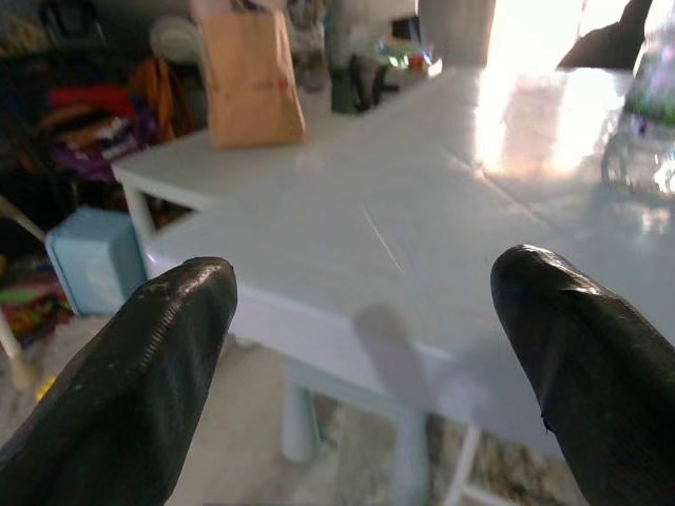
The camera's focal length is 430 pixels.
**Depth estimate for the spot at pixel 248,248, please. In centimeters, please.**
It's about 28.0cm away.

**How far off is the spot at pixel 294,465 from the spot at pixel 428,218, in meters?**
Estimated: 0.796m.

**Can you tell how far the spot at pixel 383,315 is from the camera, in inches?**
That's 8.6in.

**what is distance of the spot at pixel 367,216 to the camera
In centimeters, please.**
Close to 30.7cm.

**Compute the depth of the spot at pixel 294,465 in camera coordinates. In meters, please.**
It's about 0.918m away.

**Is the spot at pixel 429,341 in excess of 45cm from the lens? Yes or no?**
No

